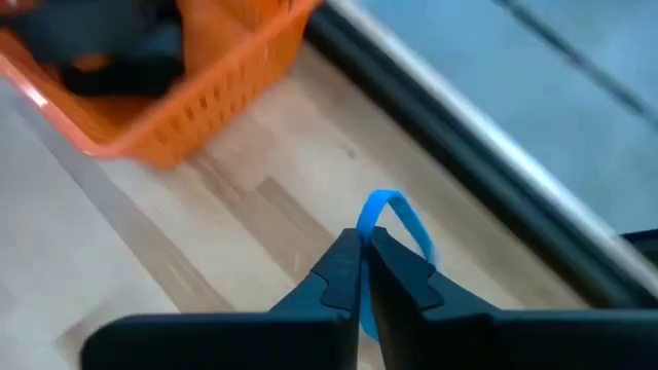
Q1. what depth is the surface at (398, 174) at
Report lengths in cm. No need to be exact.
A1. 18 cm

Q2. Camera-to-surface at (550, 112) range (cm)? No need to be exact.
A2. 88 cm

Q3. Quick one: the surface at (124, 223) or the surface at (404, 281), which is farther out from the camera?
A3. the surface at (124, 223)

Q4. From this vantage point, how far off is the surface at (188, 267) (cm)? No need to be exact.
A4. 15 cm

